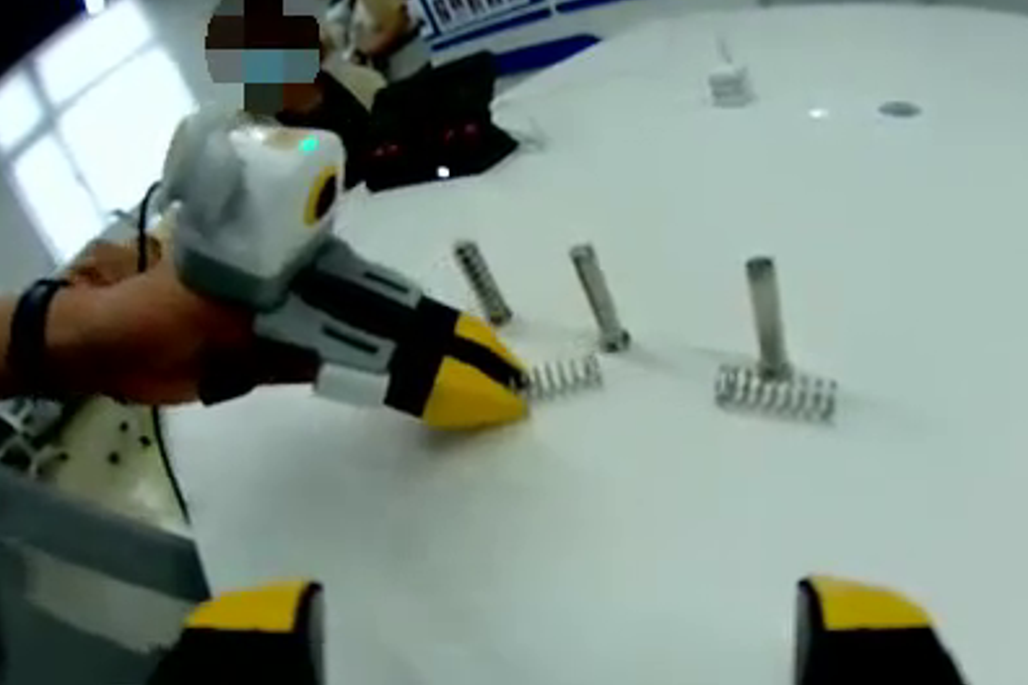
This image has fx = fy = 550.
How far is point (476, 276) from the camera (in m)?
0.314
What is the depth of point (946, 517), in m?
0.146
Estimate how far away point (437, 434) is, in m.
0.275
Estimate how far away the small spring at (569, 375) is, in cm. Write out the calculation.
True size ≈ 4.2 cm
Endpoints: (522, 386), (600, 369)
Size in the image = √((600 - 522)² + (386 - 369)²) = 80 px
Distance = focal length · true size / size in the image = 550 · 4.2 / 80 = 28.9 cm
